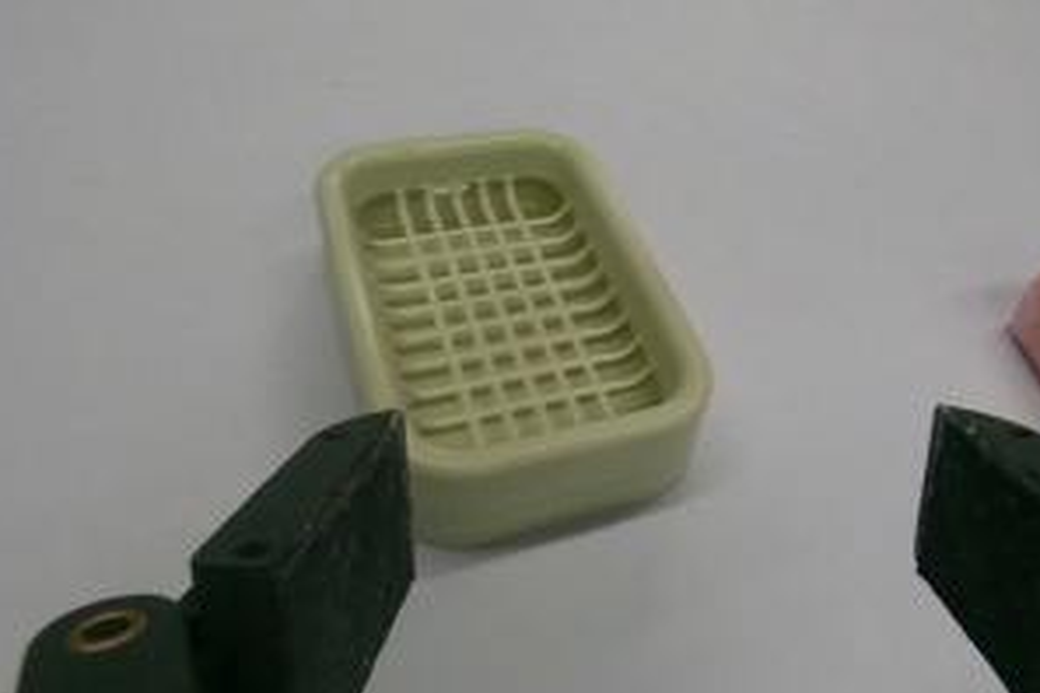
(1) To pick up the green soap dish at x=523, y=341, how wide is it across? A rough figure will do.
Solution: Maybe 9 centimetres.
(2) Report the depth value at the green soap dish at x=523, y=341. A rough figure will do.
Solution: Roughly 22 centimetres.
